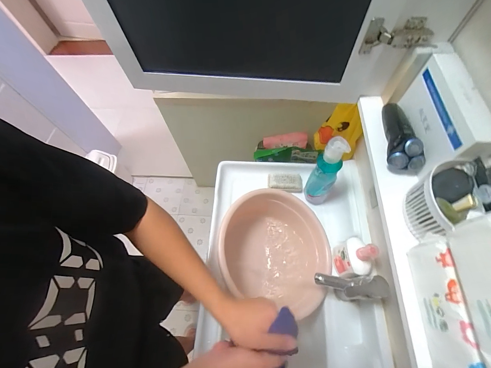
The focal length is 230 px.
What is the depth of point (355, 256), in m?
0.584
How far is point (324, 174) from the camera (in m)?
0.629
